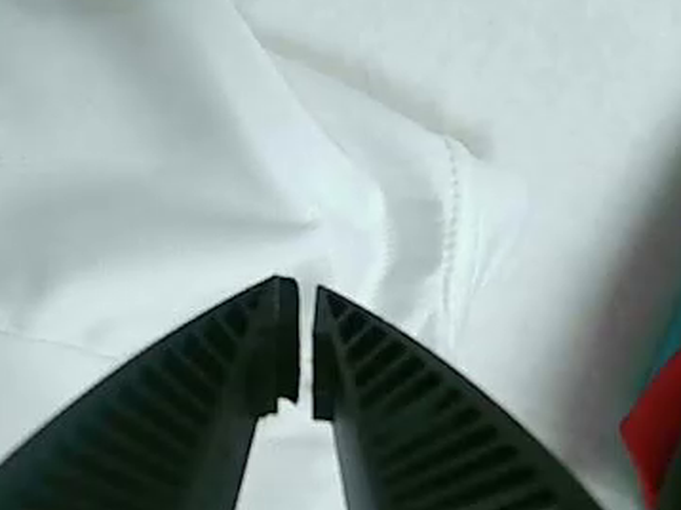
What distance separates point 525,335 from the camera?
24.3 centimetres

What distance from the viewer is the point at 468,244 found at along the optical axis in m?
0.24

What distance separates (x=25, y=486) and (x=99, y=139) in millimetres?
145

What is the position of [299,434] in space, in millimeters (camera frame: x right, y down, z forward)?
(-11, 49, 240)

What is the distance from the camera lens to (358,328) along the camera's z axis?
12.9 centimetres

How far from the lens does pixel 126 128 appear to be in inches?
8.76

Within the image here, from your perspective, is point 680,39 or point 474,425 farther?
point 680,39

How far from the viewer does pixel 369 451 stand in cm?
9.9

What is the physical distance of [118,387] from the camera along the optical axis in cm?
10.8

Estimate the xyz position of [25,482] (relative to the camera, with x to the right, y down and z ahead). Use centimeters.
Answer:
(-3.3, 2.3, 9.2)

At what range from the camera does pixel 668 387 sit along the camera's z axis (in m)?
0.23

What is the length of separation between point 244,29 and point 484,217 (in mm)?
83

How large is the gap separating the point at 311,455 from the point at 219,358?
132 mm

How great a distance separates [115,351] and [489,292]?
0.10 m

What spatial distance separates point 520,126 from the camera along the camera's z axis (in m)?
0.23

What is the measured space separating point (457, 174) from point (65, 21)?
111mm

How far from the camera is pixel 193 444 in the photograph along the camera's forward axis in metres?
0.10

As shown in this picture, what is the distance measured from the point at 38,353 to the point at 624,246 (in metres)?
0.16

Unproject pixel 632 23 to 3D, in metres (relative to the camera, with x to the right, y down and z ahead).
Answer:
(0.081, -0.064, 0.235)

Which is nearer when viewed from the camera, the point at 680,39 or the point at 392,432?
the point at 392,432

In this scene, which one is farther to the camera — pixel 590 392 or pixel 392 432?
pixel 590 392
